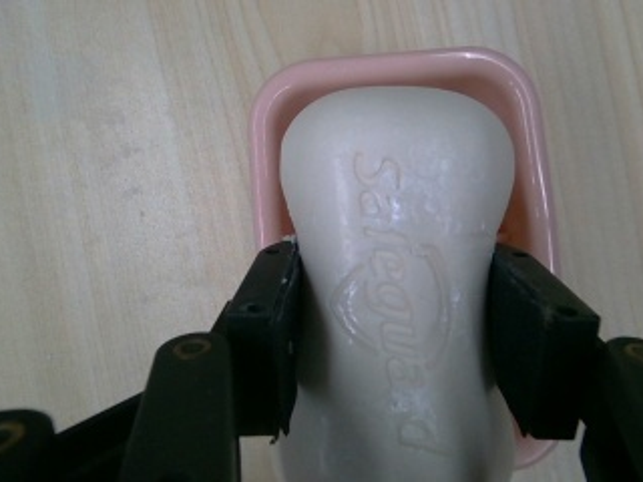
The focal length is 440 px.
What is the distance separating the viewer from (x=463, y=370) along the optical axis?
0.225 feet

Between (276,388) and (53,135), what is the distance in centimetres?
14.1

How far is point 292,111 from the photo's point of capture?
0.124 m

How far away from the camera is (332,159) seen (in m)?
0.076

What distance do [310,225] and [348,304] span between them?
0.053ft

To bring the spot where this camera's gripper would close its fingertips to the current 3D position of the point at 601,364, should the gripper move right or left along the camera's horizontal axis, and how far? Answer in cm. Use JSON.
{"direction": "right", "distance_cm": 2.6}

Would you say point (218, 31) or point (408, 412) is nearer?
point (408, 412)

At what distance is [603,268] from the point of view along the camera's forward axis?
0.150 metres

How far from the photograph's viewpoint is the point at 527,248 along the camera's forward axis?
122 mm

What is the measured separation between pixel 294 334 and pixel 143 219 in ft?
0.336

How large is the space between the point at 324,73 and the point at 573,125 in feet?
0.312

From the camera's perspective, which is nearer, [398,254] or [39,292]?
[398,254]

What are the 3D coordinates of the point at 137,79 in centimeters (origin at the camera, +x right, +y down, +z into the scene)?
(-6.6, -5.8, 16.0)

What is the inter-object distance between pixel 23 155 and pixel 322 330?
144mm

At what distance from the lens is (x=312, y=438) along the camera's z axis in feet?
0.239

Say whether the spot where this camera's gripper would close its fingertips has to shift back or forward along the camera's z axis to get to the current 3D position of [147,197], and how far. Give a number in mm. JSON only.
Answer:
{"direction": "forward", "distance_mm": 47}

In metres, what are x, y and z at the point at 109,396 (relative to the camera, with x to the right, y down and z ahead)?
(-0.074, 0.055, 0.157)

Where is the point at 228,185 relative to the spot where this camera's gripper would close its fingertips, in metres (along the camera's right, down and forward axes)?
(-0.048, -0.028, 0.045)

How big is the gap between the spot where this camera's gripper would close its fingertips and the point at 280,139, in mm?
48

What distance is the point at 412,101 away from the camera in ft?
0.258

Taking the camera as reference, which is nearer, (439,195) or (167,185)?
(439,195)

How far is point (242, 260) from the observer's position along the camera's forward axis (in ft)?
0.512

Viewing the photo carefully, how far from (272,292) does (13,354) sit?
13.5 centimetres

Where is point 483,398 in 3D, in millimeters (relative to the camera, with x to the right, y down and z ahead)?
(27, 26, 70)

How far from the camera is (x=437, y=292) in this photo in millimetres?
69
